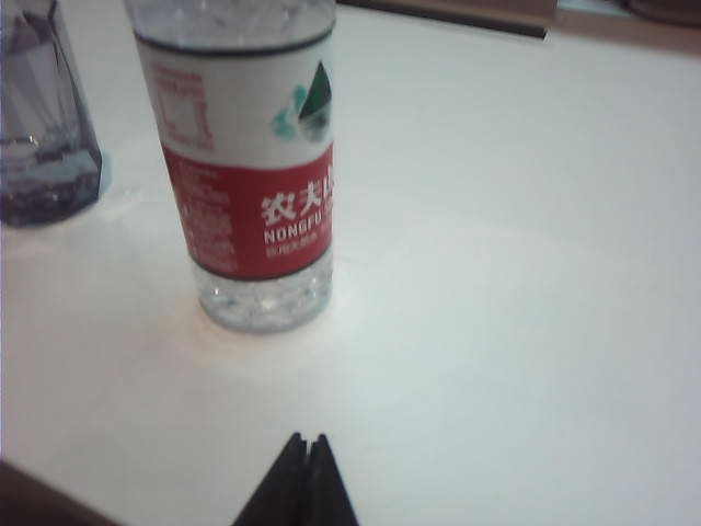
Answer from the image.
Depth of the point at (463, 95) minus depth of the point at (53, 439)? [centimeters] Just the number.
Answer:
24.0
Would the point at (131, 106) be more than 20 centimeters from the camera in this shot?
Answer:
yep
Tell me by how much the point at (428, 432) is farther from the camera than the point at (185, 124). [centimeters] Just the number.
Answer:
3.5
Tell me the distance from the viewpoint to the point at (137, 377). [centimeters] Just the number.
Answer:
20.3
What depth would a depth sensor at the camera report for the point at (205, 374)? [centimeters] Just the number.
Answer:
20.6
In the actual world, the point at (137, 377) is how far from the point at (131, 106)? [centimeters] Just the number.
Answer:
25.9
